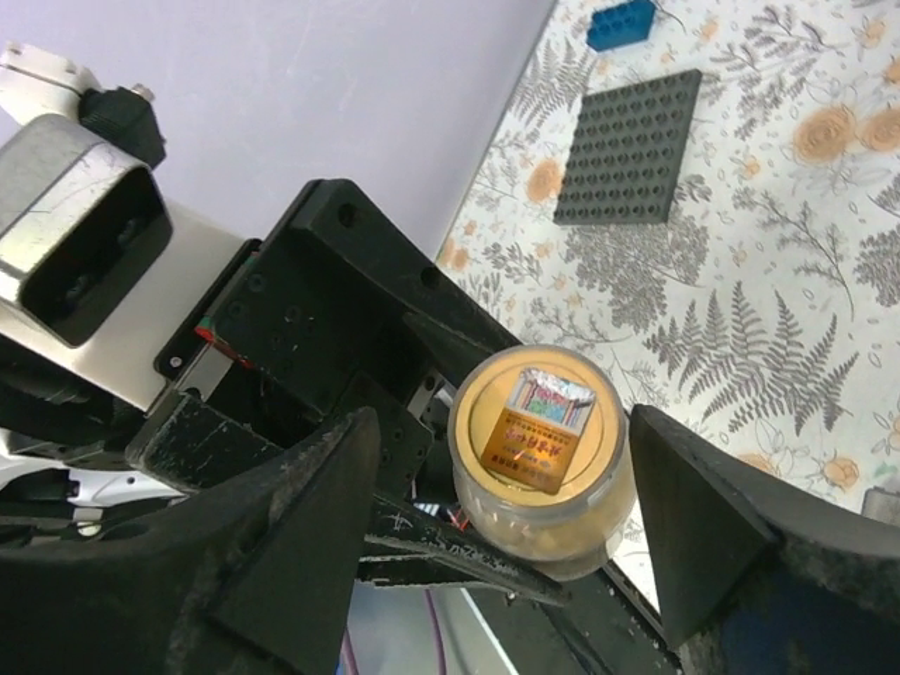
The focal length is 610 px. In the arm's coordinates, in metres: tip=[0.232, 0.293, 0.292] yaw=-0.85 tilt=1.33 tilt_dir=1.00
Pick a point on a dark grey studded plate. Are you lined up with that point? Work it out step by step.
Dark grey studded plate: at (629, 148)
Going straight down, the gripper lands at: (503, 419)
Offset right in the image ~ -0.154 m, ignoring height (the point only appears right of the landing spot because of the viewpoint)
Offset up in the image ~ 0.300 m
Image right, in the arm's axes = (cos(yaw), sin(yaw)) = (cos(-0.85), sin(-0.85)) = (0.660, -0.751)
Image up, in the arm's axes = (-sin(yaw), cos(yaw)) = (0.751, 0.660)
Move = offset right * image right + offset up * image up = -0.154 * (0.660, -0.751) + 0.300 * (0.751, 0.660) = (0.124, 0.314) m
Target = tip + move = (0.232, 0.293) + (0.124, 0.314) = (0.356, 0.607) m
Length of the move = sqrt(0.124**2 + 0.314**2) = 0.338 m
Lined up (within 0.02 m)? 0.338 >= 0.02, so no
